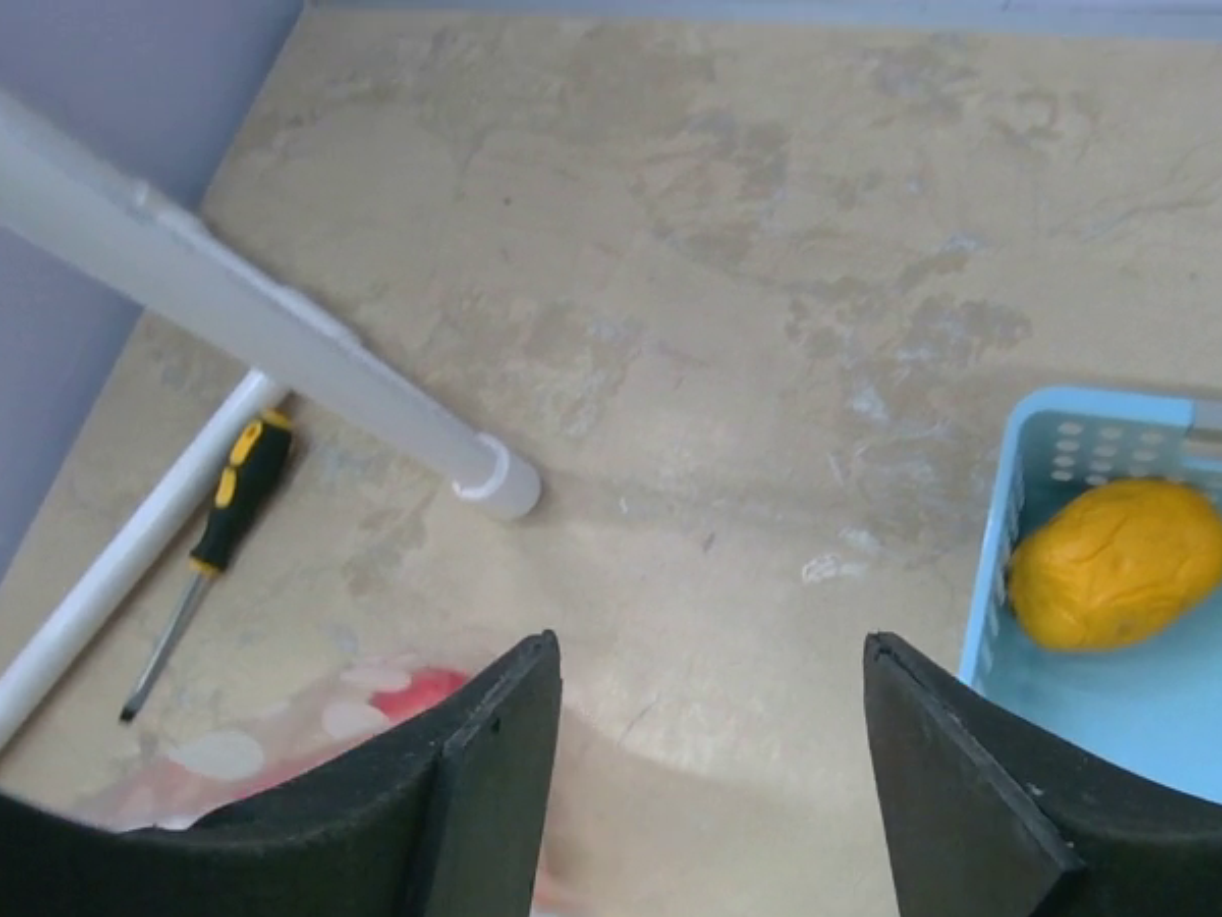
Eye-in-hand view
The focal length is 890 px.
Query: Would tapping the orange toy fruit @ (1123, 561) from the left move it closer to the middle of the image? Format: JSON
Result: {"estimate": "no"}
Query: Pushing it away from the image centre, which direction does the orange toy fruit @ (1123, 561) go: left or right? Format: JSON
Result: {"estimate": "right"}
